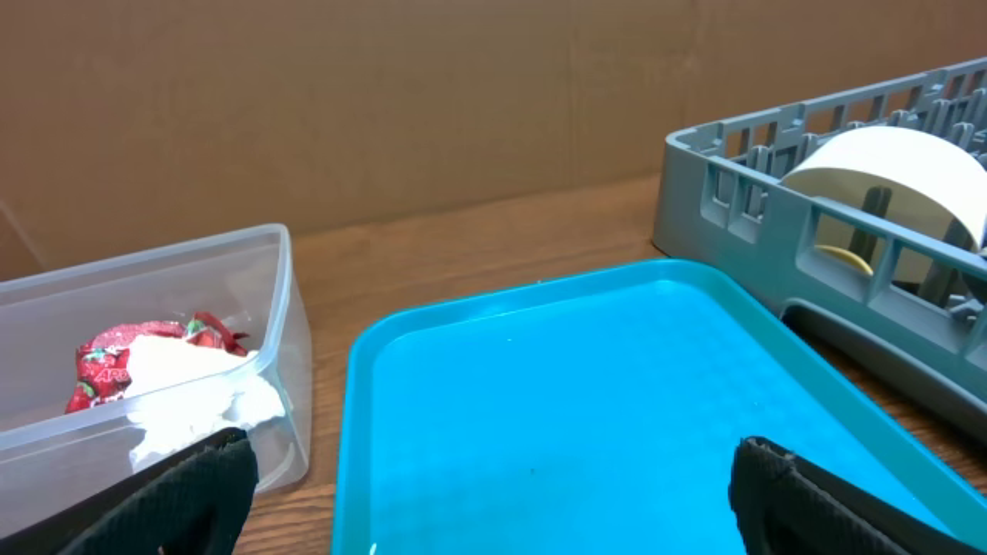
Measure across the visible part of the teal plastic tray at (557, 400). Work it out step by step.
Actual span ≈ 31.3 cm
Edges: (346, 409), (875, 405)
Span in pixels = √((875 - 346)² + (409 - 405)²) = 529 px
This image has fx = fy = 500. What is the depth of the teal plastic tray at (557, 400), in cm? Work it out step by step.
Distance from the camera = focal length × actual span / span in pixels = 500 × 31.3 / 529 = 29.6 cm
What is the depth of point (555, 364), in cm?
35.7
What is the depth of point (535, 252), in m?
0.50
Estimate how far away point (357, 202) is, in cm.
60.4
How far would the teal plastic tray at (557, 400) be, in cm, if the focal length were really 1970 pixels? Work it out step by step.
Distance from the camera = focal length × actual span / span in pixels = 1970 × 31.3 / 529 = 116.6 cm
